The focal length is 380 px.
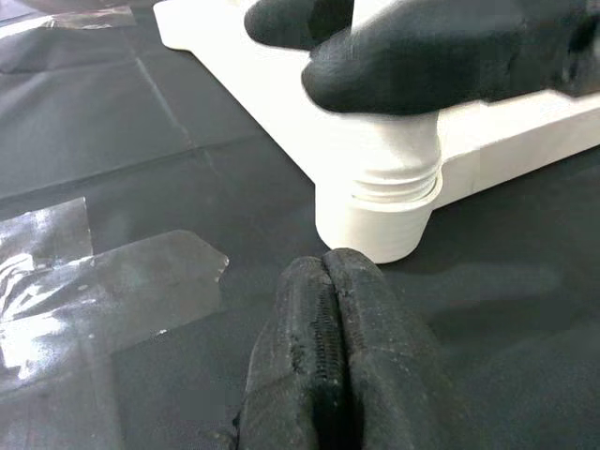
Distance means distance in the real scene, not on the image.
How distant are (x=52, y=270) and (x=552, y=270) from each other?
0.755 feet

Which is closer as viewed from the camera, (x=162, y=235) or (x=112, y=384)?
(x=112, y=384)

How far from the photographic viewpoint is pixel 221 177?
8.90 inches

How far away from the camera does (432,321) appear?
0.14m

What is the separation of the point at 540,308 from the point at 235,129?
0.20 metres

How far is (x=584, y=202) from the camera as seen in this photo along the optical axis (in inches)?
6.96

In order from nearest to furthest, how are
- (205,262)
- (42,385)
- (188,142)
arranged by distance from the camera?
(42,385) < (205,262) < (188,142)

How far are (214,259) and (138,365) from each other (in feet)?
0.18

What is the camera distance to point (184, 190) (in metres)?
0.22

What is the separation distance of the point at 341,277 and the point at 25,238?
0.19 meters

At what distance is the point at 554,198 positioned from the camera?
0.17 meters

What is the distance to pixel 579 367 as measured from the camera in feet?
0.45

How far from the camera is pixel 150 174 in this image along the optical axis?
0.23 meters

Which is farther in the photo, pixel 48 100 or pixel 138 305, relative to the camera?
pixel 48 100

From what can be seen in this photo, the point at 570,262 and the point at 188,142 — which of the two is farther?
the point at 188,142

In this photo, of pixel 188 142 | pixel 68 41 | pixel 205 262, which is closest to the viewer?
pixel 205 262

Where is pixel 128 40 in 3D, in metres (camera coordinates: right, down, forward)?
(-0.173, -0.182, 0.379)

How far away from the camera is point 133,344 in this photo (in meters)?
0.15

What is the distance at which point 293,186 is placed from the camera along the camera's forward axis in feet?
0.72

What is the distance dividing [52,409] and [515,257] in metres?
0.19

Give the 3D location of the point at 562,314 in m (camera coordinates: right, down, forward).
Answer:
(0.108, 0.038, 0.158)

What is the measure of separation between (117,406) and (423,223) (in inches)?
5.03

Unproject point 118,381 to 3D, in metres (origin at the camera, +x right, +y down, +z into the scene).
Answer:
(-0.068, 0.058, 0.140)
